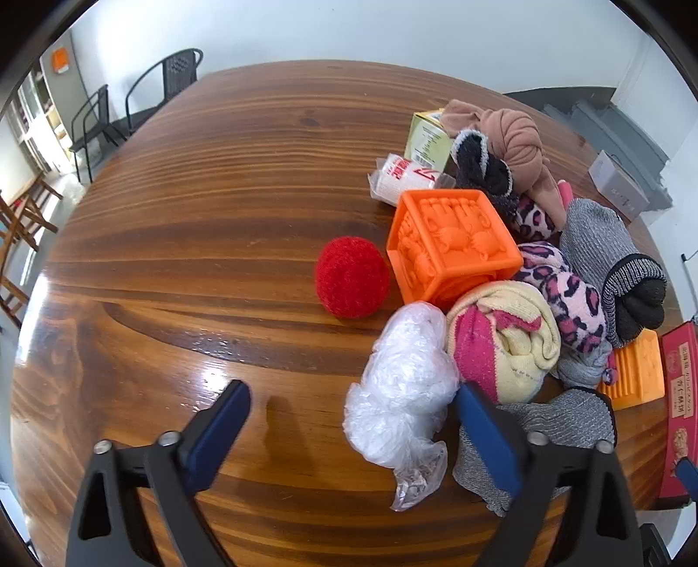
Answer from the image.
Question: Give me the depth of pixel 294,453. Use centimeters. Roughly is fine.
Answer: 12 cm or so.

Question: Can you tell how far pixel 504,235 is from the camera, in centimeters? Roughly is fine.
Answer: Its depth is about 12 cm.

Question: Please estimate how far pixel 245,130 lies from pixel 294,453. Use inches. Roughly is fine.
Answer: Just about 12 in.

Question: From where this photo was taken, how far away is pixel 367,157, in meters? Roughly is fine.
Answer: It's 0.21 m away.

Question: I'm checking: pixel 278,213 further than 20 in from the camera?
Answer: no

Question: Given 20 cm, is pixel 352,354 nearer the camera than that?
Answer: yes

